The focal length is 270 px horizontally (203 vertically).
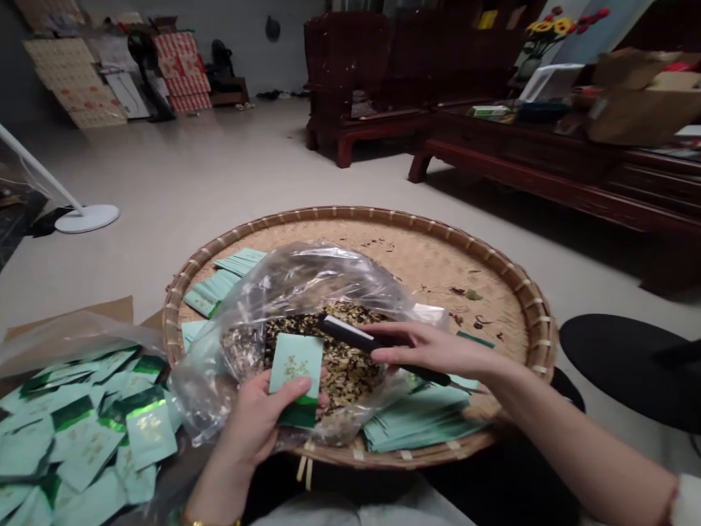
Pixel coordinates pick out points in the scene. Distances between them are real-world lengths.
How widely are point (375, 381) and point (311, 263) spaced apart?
267 millimetres

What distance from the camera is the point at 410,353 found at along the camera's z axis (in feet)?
1.027

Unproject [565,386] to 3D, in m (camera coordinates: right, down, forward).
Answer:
(0.306, 0.238, 0.503)

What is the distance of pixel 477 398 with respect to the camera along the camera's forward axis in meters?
0.430

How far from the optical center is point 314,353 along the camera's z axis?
32.1cm

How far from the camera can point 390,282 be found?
1.542ft

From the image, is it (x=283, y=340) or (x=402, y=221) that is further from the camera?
(x=402, y=221)

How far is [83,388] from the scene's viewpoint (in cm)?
41.4

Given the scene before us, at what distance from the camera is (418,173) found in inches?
72.11

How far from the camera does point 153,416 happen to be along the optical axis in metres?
0.379

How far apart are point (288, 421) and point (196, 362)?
16.0 centimetres

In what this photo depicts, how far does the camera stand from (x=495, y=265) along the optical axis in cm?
62.8

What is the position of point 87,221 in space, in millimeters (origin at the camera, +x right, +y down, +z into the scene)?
(-1567, -320, 1296)

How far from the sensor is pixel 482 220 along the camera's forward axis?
175.8 centimetres

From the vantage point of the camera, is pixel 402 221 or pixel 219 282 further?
pixel 402 221

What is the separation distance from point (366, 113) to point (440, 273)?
1767 mm

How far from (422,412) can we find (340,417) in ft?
0.347

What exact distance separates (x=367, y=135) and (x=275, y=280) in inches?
74.48

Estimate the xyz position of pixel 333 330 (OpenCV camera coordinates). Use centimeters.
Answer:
(-2.3, 10.2, 32.2)

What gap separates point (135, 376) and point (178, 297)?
0.192 metres

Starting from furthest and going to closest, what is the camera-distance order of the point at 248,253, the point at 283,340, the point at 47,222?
the point at 47,222, the point at 248,253, the point at 283,340

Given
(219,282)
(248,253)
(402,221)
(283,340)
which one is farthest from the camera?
(402,221)
